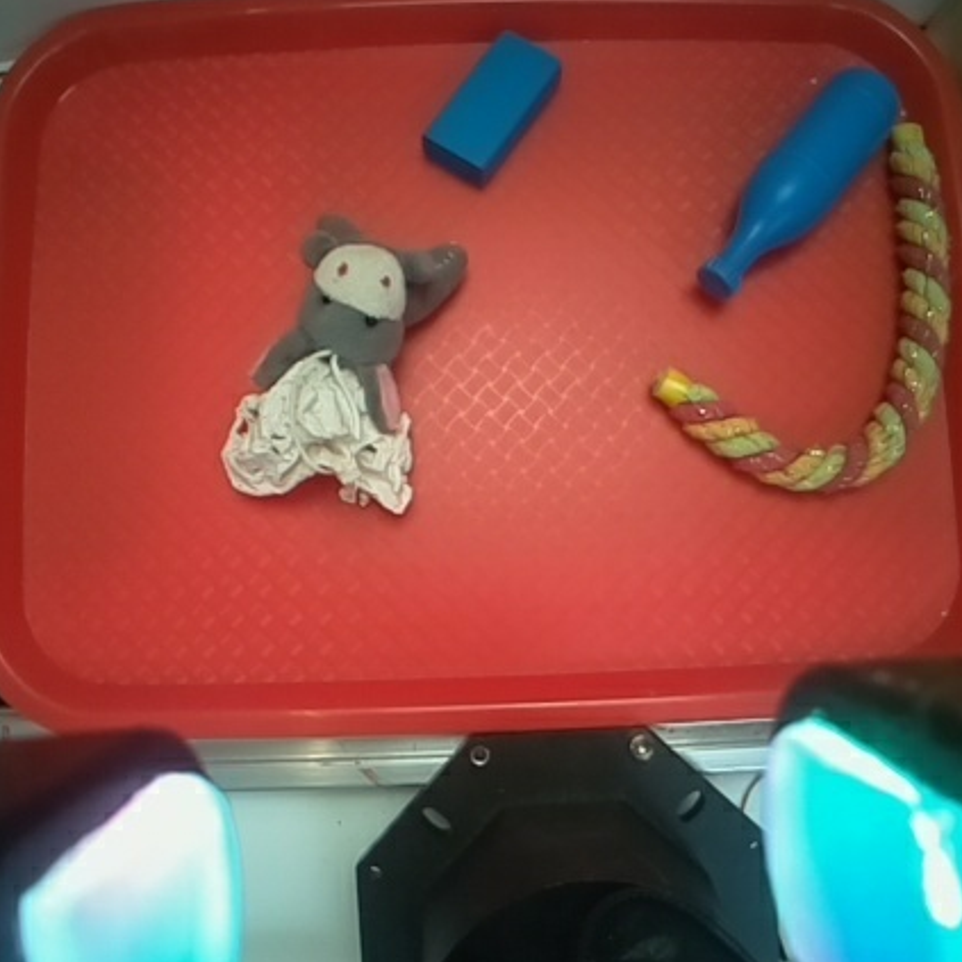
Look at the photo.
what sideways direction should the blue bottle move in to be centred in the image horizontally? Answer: left
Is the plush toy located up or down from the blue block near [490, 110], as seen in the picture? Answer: down
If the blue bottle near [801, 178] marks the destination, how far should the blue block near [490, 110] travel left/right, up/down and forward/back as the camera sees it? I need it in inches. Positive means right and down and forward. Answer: (4.6, 1.4, -0.7)
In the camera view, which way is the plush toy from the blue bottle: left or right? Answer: left
